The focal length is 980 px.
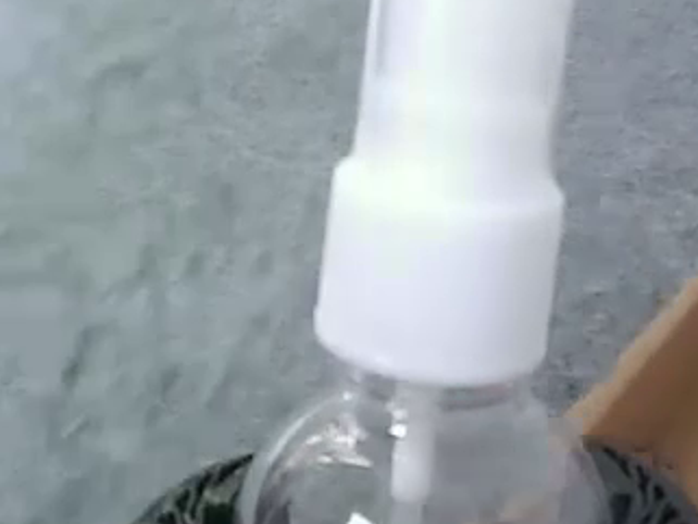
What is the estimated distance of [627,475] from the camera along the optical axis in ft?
0.381

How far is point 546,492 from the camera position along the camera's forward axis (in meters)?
0.108

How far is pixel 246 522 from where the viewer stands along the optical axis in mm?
116

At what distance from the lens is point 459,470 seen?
10.6 centimetres

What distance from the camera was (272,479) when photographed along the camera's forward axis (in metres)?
0.116

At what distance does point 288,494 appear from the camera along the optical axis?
0.113m

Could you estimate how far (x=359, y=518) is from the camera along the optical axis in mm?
108

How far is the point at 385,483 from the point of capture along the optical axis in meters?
0.107
